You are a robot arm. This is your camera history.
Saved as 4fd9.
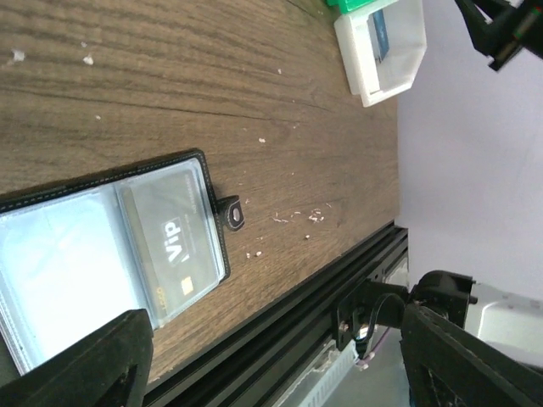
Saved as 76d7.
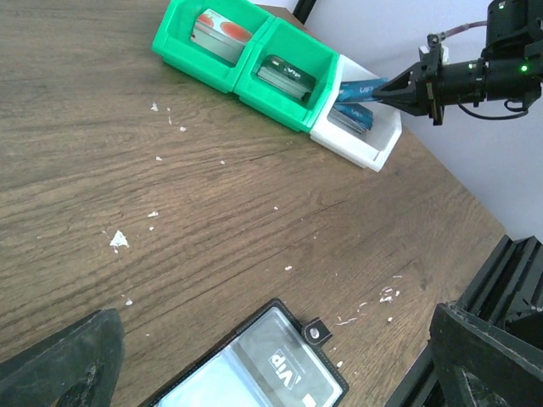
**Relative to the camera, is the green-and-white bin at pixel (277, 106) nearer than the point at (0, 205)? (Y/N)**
N.

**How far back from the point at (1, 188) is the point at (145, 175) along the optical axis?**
Approx. 6.9 centimetres.

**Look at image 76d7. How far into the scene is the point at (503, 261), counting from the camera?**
Approx. 55.3 centimetres.

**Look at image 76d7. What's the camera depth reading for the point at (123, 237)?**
Approx. 29.8 centimetres.

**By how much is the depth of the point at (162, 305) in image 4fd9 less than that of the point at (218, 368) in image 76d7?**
4.9 centimetres.

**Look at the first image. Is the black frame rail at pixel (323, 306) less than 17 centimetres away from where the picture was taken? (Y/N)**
N.

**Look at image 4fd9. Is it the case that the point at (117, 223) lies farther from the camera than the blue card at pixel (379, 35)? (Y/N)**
N.

